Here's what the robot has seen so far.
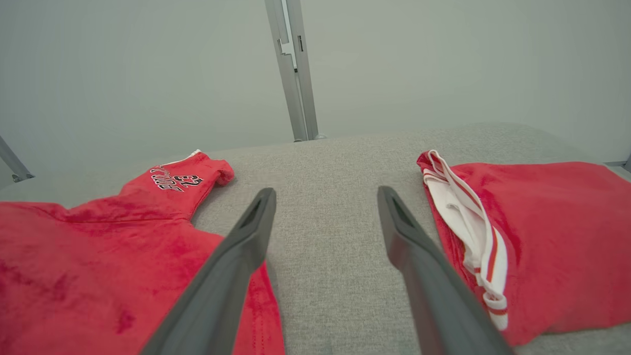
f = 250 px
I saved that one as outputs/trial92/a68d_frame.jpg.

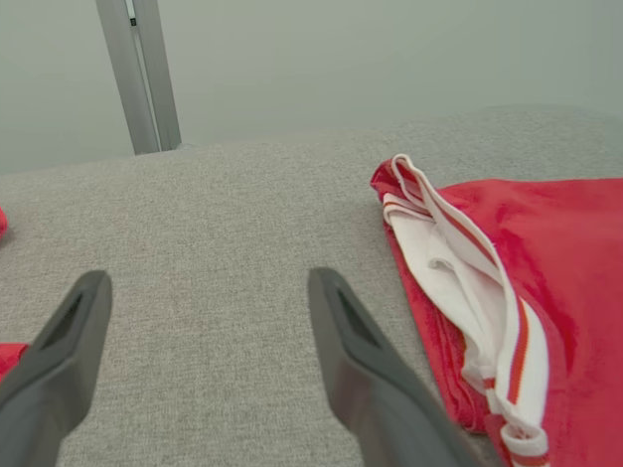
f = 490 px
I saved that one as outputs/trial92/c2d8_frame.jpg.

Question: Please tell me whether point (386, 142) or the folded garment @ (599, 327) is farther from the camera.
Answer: point (386, 142)

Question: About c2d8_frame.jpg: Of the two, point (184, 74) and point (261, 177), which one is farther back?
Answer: point (184, 74)

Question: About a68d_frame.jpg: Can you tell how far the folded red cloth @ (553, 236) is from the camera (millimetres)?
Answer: 178 mm

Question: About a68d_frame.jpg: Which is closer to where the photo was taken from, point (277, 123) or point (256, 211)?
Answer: point (256, 211)

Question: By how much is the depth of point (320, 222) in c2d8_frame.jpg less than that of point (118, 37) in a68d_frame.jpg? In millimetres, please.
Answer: 313 mm

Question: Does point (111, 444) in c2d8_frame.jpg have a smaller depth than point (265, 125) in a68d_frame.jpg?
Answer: yep

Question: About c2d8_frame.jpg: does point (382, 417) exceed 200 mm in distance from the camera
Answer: nope

